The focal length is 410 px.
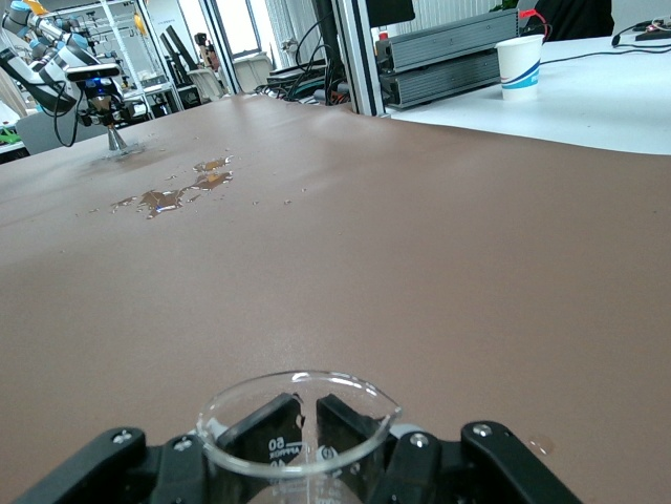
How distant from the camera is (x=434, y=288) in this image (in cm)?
25.3

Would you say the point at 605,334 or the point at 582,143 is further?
the point at 582,143

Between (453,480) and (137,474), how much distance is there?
0.252 feet

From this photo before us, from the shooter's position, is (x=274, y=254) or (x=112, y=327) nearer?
(x=112, y=327)

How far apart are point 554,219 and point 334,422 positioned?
0.238 m

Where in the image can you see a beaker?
(299, 418)

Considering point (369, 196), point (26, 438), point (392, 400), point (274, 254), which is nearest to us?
point (392, 400)

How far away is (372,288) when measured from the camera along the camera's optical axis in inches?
10.53

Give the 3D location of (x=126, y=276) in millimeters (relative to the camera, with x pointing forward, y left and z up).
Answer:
(371, 194, -21)

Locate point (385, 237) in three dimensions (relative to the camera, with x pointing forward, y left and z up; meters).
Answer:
(0.325, -0.038, 0.013)

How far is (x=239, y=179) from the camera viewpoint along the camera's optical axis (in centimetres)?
56.6

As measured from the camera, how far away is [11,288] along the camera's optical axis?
0.409 meters

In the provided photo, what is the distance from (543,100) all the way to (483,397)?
569 mm

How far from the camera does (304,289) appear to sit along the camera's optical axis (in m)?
0.284

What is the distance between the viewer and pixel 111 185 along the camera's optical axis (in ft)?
2.377

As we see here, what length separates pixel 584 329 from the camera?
0.647 ft

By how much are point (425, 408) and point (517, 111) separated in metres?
0.535

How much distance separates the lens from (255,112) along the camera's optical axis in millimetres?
1099
